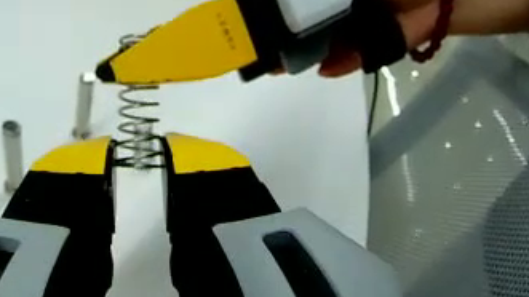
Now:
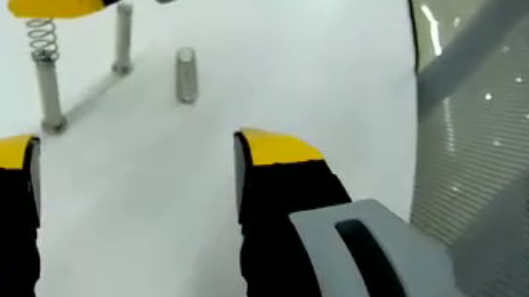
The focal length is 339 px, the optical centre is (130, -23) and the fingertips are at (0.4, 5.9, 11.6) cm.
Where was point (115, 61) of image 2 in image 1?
[75, 127]
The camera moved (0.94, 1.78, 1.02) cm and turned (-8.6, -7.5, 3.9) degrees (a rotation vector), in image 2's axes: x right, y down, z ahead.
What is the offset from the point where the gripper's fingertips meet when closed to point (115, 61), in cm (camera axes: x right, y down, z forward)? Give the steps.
Match in image 1: (75, 127)
Lens distortion: too large to triangulate
Estimated depth ≈ 26.1 cm
Right of the camera = (x − centre x) × depth / focal length = (115 − 130) × 26.1 / 339 = -1.2 cm
Down from the camera = (y − centre y) × depth / focal length = (61 − (-23)) × 26.1 / 339 = 6.5 cm
From the fingertips = (right, down, depth) − fingertips = (-1.2, 6.5, 26.1) − (0.4, 5.9, 11.6) = (-1.6, 0.6, 14.5) cm
Between the fingers? no
